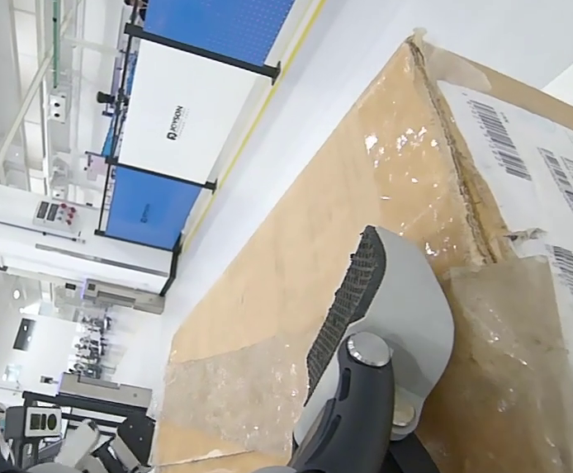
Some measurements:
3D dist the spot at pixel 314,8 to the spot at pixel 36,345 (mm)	4702
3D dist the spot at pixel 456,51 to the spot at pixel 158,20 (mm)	1942
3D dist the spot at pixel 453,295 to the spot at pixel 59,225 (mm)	3770
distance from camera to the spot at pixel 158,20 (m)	2.450
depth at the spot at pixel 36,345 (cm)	438.4
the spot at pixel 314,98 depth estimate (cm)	224.1
